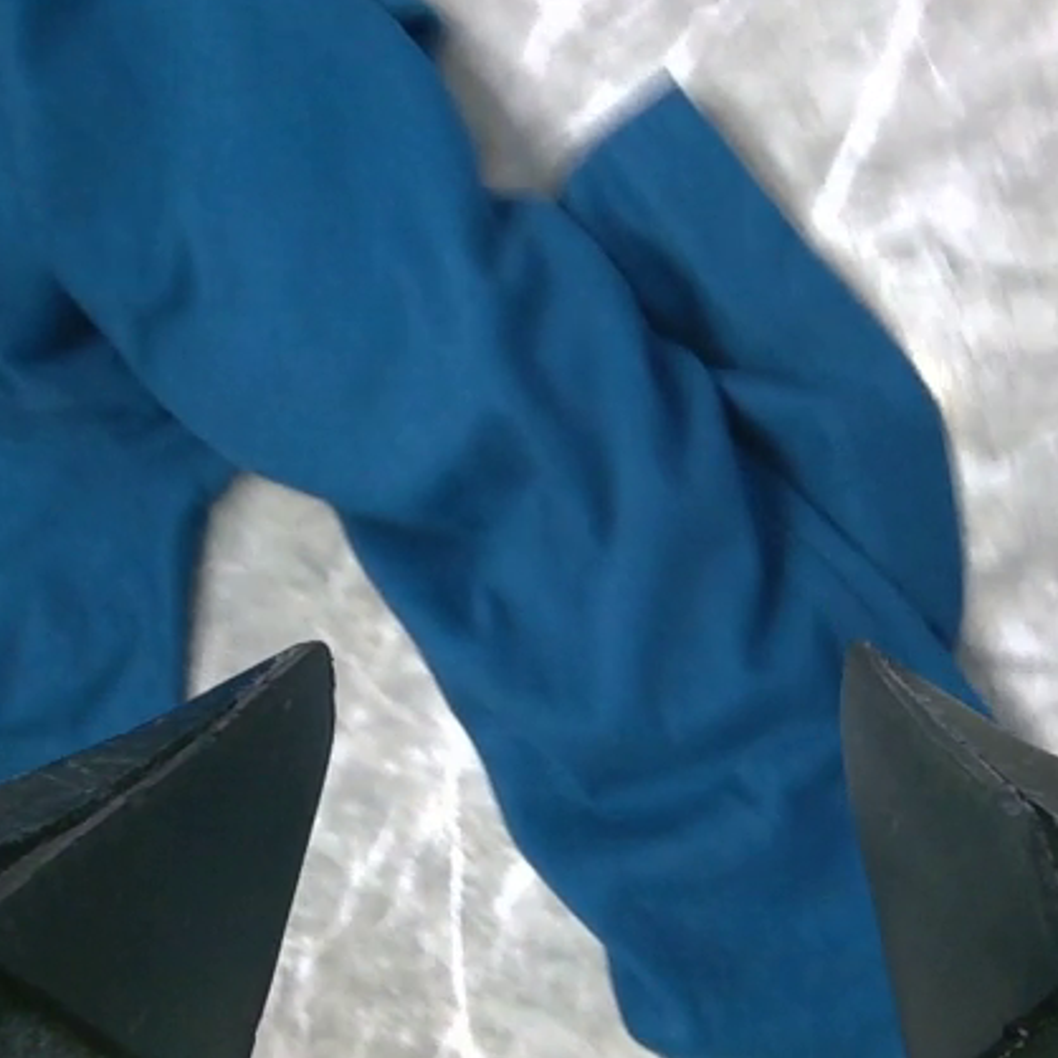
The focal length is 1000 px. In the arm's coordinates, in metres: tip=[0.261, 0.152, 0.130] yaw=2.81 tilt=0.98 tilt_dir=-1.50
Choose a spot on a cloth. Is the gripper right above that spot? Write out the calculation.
Cloth: at (196, 246)
Going straight down, the gripper lands at: (800, 625)
Offset right in the picture ≈ -0.188 m
Offset up in the picture ≈ 0.110 m
Picture right, in the arm's axes = (cos(yaw), sin(yaw)) = (cos(2.81), sin(2.81)) = (-0.946, 0.326)
Picture up, in the arm's axes = (-sin(yaw), cos(yaw)) = (-0.326, -0.946)
Move = offset right * picture right + offset up * picture up = -0.188 * (-0.946, 0.326) + 0.110 * (-0.326, -0.946) = (0.142, -0.165) m
New position = tip + move = (0.261, 0.152) + (0.142, -0.165) = (0.403, -0.013) m
Length of the move = sqrt(0.142^2 + (-0.165)^2) = 0.218 m
Lined up (within 0.02 m)? 0.218 >= 0.02, so no
